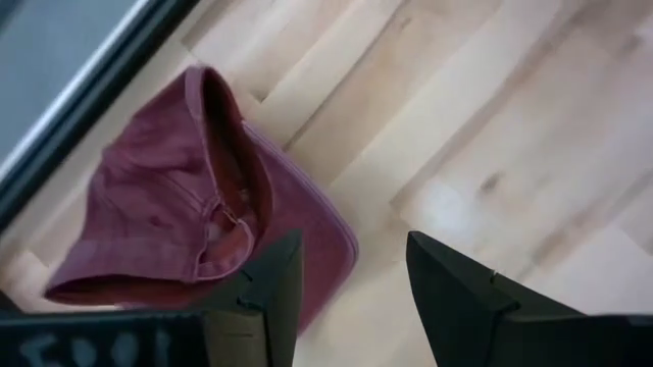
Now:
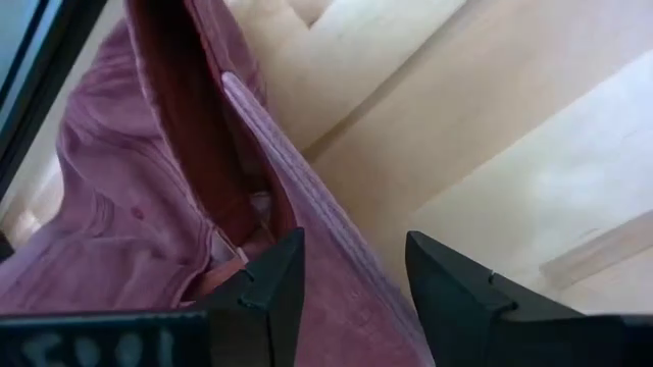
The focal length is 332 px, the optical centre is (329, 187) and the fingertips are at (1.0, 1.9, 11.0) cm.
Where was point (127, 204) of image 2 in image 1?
[143, 215]
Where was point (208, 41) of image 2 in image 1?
[235, 105]
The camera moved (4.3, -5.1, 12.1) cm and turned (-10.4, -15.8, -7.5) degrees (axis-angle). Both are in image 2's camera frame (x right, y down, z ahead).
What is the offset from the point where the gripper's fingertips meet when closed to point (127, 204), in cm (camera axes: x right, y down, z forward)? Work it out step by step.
Match in image 1: (143, 215)
Lens distortion: small
Without the rotation = (143, 215) rotated by (10.4, 15.8, 7.5) degrees = (251, 138)
Parallax in x = 251 - 127 = 124 px
Pixels from centre = 251 - 329 = -78 px
Depth = (focal length · move right - pixels from centre · move ahead) / parallax = (332 · 4.3 - (-78) · 12.1) / 124 = (1427.6 - (-943.8)) / 124 = 2371.4 / 124 = 19.1 cm
Right of the camera ≈ -11.8 cm
Down from the camera ≈ 1.0 cm
Offset = (right, down, depth) - fingertips = (-11.8, 1.0, 19.1) - (1.0, 1.9, 11.0) = (-12.8, -0.9, 8.1) cm
Between the fingers? no
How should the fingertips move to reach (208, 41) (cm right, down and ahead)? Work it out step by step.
Match in image 1: (235, 105)
Lens distortion: small
Without the rotation = (235, 105) rotated by (10.4, 15.8, 7.5) degrees = (342, 35)
Parallax in x = 342 - 208 = 134 px
Pixels from centre = 342 - 329 = 13 px
Depth = (focal length · move right - pixels from centre · move ahead) / parallax = (332 · 4.3 - 13 · 12.1) / 134 = (1427.6 - 157.3) / 134 = 1270.3 / 134 = 9.5 cm
Right of the camera = (x - centre x) · depth / focal length = (208 - 329) · 9.5 / 332 = -3.5 cm
Down from the camera = (y - centre y) · depth / focal length = (41 - 187) · 9.5 / 332 = -4.2 cm
Offset = (right, down, depth) - fingertips = (-3.5, -4.2, 9.5) - (1.0, 1.9, 11.0) = (-4.5, -6.1, -1.5) cm
Between the fingers? no
